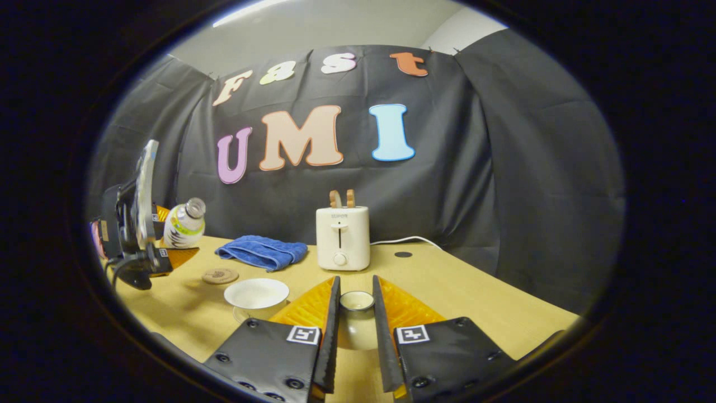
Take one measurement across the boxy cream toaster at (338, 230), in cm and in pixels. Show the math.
True size ≈ 12.7 cm
Endpoints: (316, 231), (369, 229)
Apparent size = √((369 - 316)² + (231 - 229)²) = 53 px
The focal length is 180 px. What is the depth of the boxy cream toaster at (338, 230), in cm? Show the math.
Depth = focal length × true size / apparent size = 180 × 12.7 / 53 = 43.1 cm
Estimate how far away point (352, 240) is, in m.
0.40
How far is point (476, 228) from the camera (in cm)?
58.5
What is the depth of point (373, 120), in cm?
67.9
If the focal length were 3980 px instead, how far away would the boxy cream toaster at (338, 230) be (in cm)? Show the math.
Depth = focal length × true size / apparent size = 3980 × 12.7 / 53 = 953.7 cm
